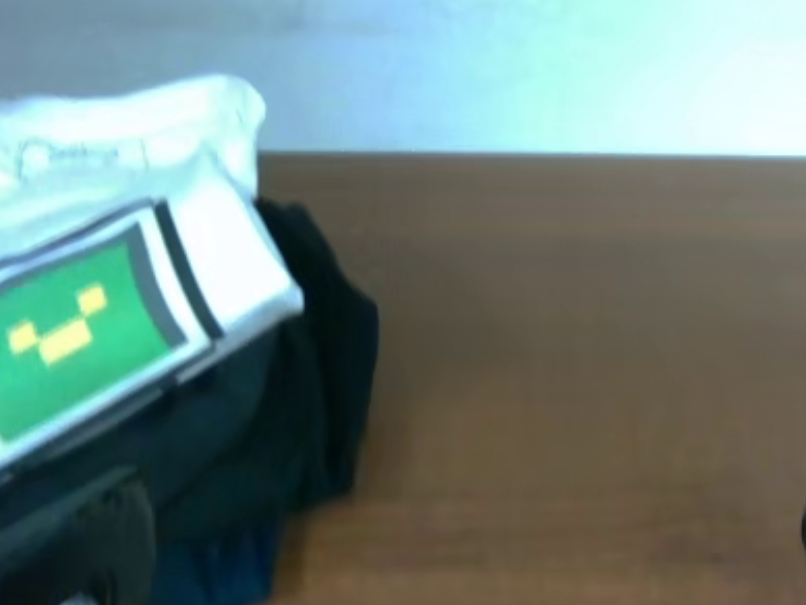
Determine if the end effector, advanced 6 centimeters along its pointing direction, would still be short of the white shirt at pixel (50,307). yes
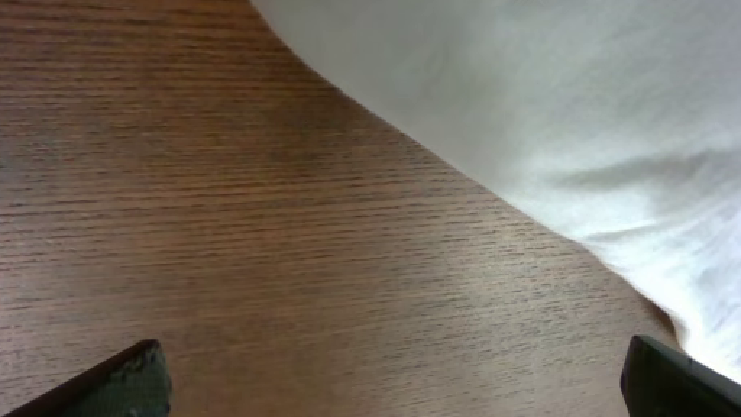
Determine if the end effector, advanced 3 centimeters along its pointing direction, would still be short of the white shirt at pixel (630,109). yes
